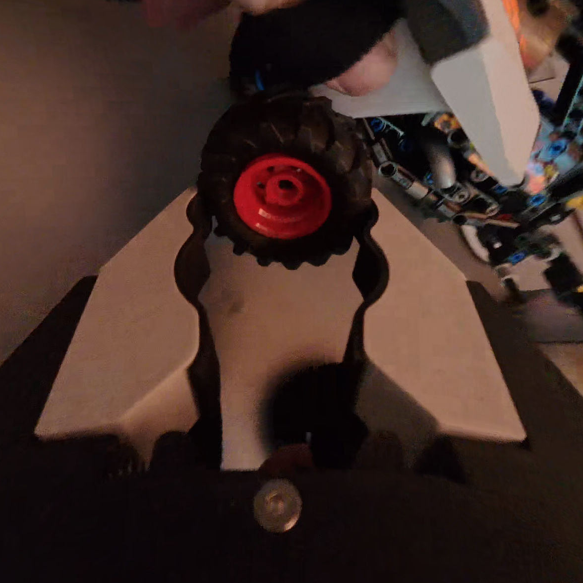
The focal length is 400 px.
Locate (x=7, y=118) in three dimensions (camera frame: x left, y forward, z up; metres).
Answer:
(0.105, 0.136, 0.065)

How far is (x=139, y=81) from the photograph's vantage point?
0.537ft

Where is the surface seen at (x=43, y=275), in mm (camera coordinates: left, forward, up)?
(88, 139, 7)

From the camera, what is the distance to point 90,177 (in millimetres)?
150

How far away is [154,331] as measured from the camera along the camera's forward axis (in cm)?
7.9

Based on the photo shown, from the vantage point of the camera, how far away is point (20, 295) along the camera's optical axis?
0.442 feet

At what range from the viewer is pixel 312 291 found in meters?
0.20

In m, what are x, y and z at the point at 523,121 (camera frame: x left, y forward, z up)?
(-0.067, 0.111, 0.050)

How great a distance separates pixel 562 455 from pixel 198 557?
0.172 ft

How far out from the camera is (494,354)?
78 mm

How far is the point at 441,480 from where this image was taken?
0.188 ft

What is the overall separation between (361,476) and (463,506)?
0.49 inches

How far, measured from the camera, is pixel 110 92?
0.16m

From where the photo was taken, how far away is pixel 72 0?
0.497ft
